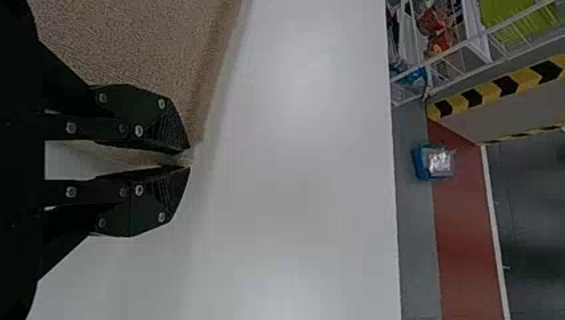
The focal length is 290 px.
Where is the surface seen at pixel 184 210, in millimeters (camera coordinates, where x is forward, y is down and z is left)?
(219, 39, 77)

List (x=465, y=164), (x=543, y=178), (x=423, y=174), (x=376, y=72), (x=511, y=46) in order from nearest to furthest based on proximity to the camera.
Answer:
(x=376, y=72) < (x=511, y=46) < (x=423, y=174) < (x=465, y=164) < (x=543, y=178)

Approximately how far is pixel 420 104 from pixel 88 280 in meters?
2.229

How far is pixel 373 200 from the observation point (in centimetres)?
34.3

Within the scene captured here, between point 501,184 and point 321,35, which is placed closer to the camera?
point 321,35

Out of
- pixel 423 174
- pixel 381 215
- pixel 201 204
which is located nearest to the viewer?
pixel 201 204

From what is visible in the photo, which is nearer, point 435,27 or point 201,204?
point 201,204

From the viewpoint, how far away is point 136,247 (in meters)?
0.194

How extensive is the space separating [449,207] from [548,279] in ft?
5.828

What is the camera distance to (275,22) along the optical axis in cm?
32.0

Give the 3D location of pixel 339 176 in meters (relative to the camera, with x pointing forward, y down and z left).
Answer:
(0.319, 0.020, -0.058)

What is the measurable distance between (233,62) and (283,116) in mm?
71

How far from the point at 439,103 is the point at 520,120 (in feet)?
1.957

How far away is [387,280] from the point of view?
0.324 m

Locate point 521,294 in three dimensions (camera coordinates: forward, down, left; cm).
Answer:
(236.5, 111.4, -193.5)

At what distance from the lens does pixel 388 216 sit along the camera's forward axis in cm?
35.0

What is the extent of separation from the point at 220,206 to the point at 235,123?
0.247ft

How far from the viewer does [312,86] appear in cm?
32.9

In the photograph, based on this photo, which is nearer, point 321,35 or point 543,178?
point 321,35

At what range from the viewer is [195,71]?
25.0cm

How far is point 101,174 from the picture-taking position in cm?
19.1

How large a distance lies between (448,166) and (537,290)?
5.916 feet

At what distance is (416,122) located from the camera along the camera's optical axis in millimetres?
1990
